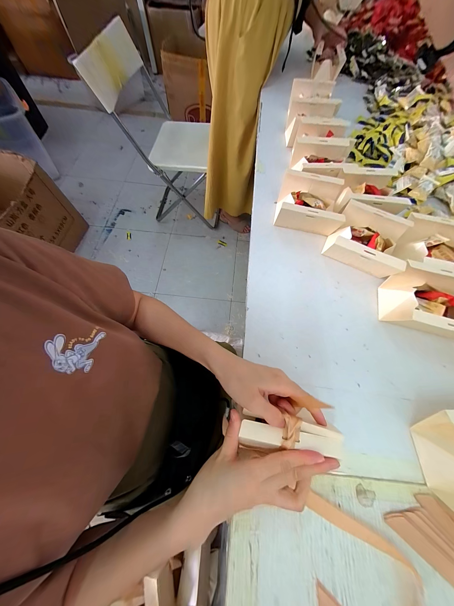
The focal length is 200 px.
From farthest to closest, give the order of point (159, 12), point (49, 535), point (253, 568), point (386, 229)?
point (159, 12)
point (386, 229)
point (253, 568)
point (49, 535)

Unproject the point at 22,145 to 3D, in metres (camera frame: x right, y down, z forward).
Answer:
(-1.224, -0.940, 1.202)

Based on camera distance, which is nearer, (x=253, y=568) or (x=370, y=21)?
(x=253, y=568)

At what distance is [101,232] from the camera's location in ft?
4.188

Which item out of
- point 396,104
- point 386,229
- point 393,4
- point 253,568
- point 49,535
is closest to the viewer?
point 49,535

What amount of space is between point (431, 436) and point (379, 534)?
0.147m

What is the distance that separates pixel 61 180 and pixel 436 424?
2.074 m

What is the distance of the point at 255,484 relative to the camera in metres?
0.217

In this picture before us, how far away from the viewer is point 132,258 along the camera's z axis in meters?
1.228

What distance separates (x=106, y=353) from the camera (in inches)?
10.17

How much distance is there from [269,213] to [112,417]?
498 millimetres

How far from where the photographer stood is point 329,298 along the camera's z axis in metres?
0.399

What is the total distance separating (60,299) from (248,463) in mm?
280

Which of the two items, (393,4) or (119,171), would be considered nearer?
(393,4)

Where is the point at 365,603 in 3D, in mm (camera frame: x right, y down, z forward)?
(165, 358, 240)

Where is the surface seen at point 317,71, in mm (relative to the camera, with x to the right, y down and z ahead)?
(331, -848, 736)

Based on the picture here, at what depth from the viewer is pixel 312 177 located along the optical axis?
0.434 meters

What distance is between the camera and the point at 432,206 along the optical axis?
0.502 m

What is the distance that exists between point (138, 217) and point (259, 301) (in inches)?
50.25

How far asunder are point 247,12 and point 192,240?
0.900 m

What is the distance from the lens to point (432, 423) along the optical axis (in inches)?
11.79

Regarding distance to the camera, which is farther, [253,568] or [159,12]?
[159,12]

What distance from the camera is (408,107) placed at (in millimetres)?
659
